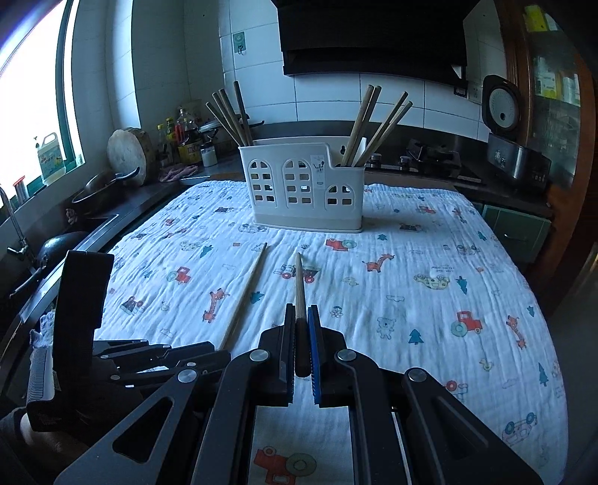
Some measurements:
Tell me the distance from the viewpoint to the point at 397,238. Tell me briefly.
Maybe 13.5 in.
i need the depth for the point at 320,348
Tell me briefly.
Roughly 3.3 in from the viewpoint.
In terms of distance to the camera, which is greater: the point at 391,387 or the point at 470,385? Answer in a sentence.
The farther one is the point at 470,385.
Check whether the distance from the camera to the point at 133,285 exceeds 20 in. Reply YES or NO.
NO.
Kindly provide the distance between the point at 161,238 and the point at 391,387. Tell me briefly.
Just about 18.3 in.
